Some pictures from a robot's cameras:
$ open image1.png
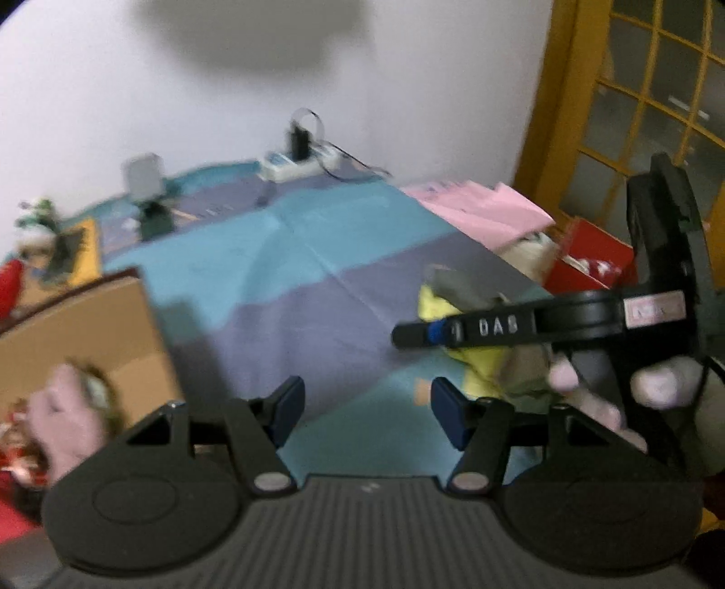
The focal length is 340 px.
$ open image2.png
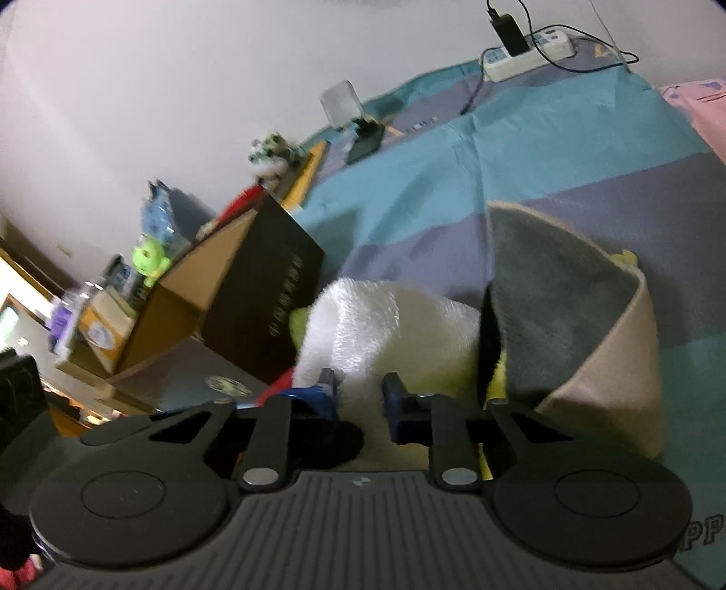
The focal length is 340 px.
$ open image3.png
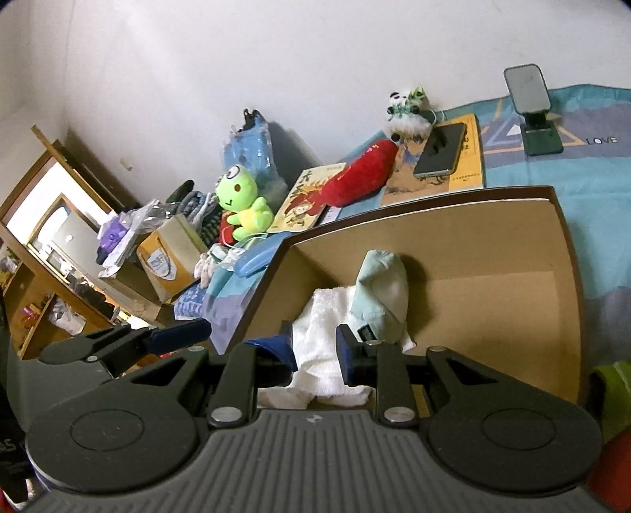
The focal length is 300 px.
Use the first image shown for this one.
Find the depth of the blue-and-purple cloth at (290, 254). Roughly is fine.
45 centimeters
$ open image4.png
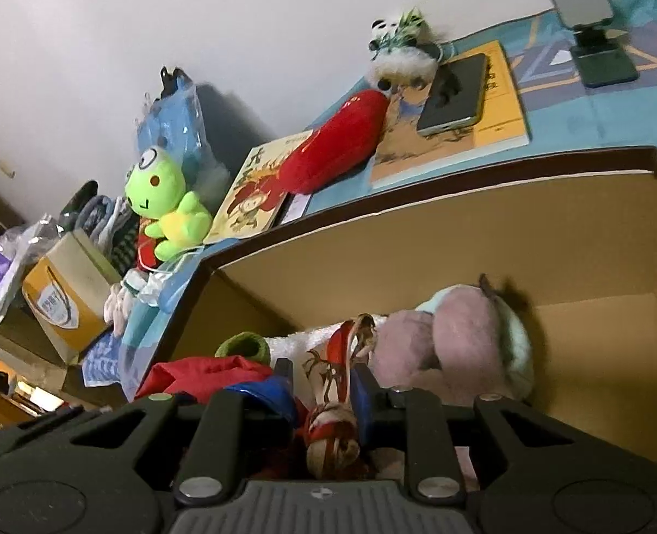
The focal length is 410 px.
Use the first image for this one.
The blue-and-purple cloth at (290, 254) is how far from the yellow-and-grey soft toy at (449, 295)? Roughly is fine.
22 centimeters
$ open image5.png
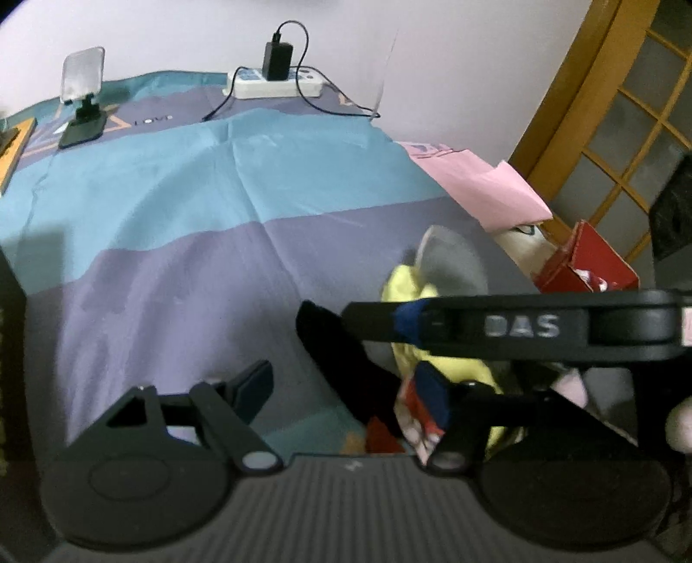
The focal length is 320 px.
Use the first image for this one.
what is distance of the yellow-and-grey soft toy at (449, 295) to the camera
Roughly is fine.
36 centimeters
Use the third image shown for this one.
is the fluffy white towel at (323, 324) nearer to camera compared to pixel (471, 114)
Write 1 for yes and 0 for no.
1
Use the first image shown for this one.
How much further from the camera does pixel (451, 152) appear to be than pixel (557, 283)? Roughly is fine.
49 centimeters
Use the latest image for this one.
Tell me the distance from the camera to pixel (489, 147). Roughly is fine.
102 centimeters
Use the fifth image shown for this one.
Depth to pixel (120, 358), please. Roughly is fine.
15 centimeters
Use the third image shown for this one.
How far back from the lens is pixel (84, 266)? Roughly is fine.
251 centimeters
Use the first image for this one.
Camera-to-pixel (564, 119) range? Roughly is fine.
110 centimeters
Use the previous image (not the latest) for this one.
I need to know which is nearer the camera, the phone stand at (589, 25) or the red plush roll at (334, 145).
the phone stand
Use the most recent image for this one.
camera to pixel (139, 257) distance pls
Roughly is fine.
20 centimeters
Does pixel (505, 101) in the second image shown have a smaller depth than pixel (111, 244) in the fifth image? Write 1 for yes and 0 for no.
0
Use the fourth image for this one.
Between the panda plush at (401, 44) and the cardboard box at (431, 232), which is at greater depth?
the panda plush
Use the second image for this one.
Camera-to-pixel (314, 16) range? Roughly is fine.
45 centimeters
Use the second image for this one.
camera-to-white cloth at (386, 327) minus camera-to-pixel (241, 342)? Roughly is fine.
-10 centimeters
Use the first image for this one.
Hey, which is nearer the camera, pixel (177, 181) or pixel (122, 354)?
pixel (122, 354)
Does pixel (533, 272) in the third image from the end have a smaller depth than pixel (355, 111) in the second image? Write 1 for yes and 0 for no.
1
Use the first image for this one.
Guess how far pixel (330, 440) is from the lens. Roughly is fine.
26 centimeters
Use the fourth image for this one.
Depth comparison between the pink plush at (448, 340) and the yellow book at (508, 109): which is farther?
the yellow book
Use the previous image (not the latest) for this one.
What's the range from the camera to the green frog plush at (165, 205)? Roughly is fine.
58 centimeters
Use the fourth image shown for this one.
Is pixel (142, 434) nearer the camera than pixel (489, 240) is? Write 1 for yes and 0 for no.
1
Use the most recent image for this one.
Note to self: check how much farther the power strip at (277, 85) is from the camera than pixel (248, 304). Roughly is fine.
23 centimeters
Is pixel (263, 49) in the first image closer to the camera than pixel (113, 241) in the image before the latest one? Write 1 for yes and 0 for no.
1
